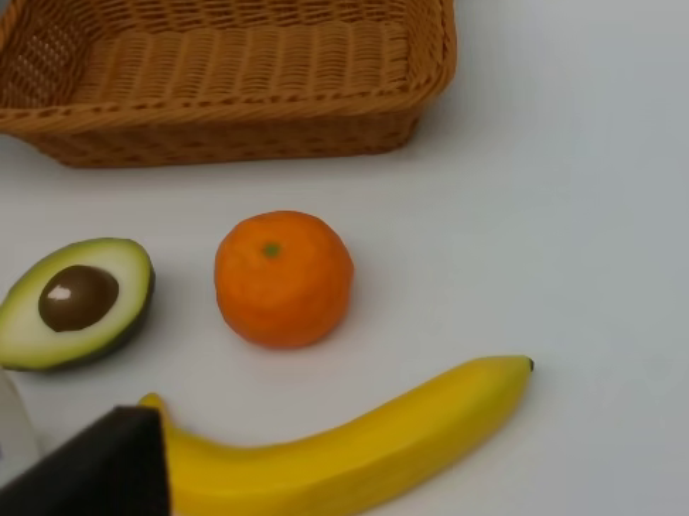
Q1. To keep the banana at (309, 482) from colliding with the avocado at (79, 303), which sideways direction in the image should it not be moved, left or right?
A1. Left.

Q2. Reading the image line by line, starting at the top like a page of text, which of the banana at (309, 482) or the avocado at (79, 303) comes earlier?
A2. The avocado.

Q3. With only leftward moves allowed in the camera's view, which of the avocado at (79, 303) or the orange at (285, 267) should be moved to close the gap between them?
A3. The orange.

